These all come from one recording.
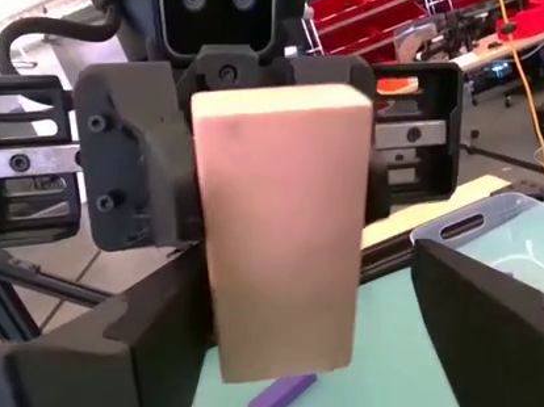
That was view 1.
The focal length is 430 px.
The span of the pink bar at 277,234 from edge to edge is 3.2 centimetres.
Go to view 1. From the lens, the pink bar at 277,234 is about 8.6 centimetres away.
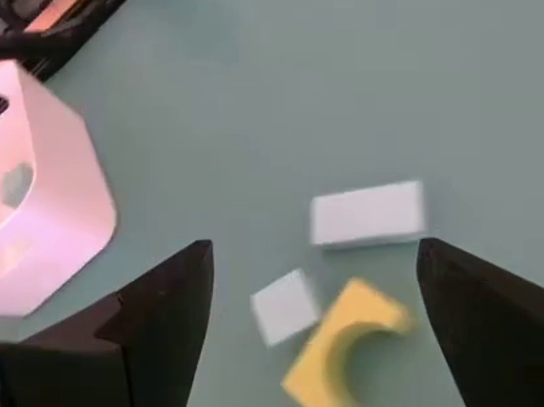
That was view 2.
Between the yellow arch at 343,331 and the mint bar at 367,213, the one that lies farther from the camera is the mint bar.
